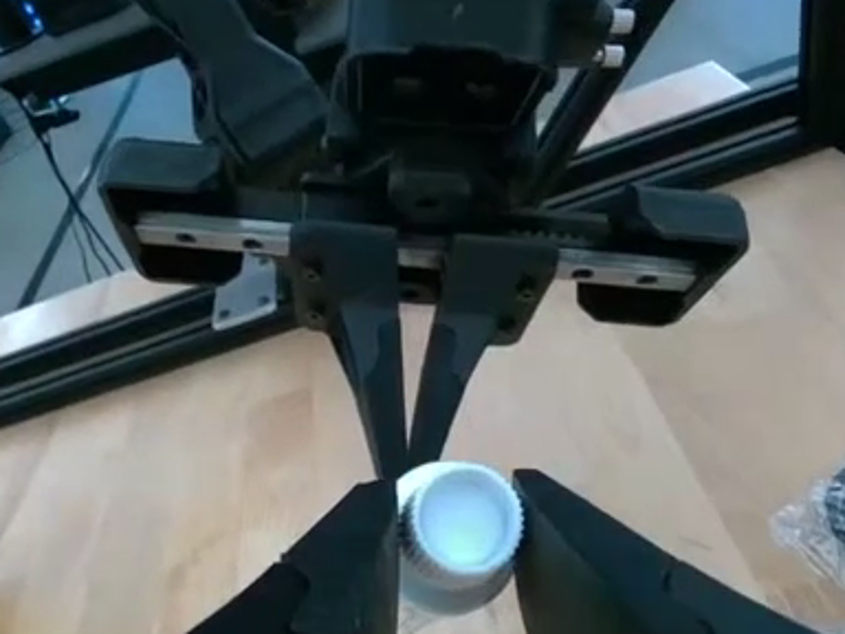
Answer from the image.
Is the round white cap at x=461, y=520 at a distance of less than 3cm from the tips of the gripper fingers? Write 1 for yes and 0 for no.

1

